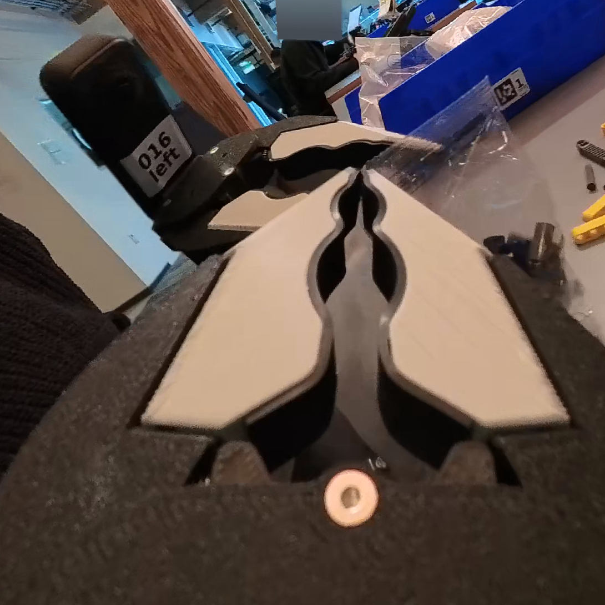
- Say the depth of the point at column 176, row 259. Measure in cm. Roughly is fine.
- 484 centimeters.
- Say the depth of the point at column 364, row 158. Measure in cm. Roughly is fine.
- 20 centimeters.
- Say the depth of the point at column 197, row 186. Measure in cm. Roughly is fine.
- 25 centimeters.
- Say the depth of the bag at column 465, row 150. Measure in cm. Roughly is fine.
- 15 centimeters.
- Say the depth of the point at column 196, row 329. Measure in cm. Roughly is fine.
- 8 centimeters.
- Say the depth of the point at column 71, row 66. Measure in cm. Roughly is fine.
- 20 centimeters.
